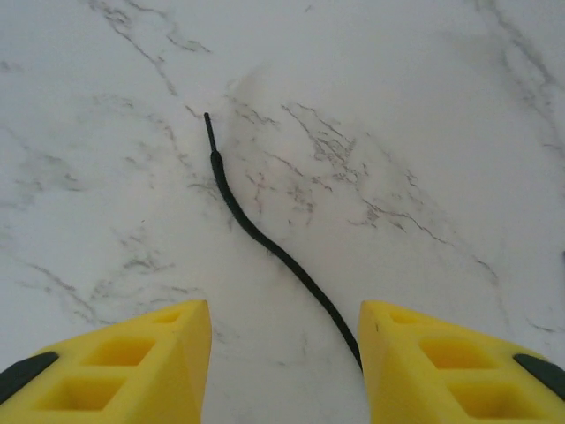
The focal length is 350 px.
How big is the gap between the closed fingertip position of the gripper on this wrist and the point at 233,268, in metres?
0.06

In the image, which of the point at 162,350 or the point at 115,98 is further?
the point at 115,98

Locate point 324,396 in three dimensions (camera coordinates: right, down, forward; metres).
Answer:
(0.019, 0.080, 0.148)

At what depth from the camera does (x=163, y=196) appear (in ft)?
0.48

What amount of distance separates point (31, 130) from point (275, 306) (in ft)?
0.41

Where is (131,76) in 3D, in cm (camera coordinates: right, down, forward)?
(-6.5, -5.8, 14.9)

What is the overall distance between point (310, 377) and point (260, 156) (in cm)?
9.8

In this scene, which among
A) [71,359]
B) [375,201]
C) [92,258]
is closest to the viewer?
[71,359]

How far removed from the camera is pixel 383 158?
164 millimetres

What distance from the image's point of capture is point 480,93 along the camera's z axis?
176 millimetres

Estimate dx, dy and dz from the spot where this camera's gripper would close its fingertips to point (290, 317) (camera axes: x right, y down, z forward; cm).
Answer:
(0.3, 1.7, 5.4)

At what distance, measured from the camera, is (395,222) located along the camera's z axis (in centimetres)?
16.1

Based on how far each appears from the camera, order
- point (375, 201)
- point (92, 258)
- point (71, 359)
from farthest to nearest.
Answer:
point (375, 201)
point (92, 258)
point (71, 359)

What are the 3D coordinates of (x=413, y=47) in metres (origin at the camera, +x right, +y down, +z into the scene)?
(0.067, -0.082, 0.173)

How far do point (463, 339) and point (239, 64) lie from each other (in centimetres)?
13.9

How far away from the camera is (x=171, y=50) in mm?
153

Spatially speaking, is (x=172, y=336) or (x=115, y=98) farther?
(x=115, y=98)

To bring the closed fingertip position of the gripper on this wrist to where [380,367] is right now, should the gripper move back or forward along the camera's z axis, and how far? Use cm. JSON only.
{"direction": "back", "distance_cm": 1.9}

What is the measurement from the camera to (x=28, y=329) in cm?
13.3

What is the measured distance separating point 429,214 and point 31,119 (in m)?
0.18

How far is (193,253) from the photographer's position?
0.14 m

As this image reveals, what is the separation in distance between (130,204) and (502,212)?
0.18 meters

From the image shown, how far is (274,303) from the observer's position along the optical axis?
0.15 meters

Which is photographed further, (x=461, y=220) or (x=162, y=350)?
(x=461, y=220)

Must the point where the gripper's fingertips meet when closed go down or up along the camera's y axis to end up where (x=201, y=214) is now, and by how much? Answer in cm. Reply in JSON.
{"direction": "up", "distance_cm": 2.8}

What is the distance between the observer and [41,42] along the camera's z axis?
0.14m

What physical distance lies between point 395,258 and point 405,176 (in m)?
0.04
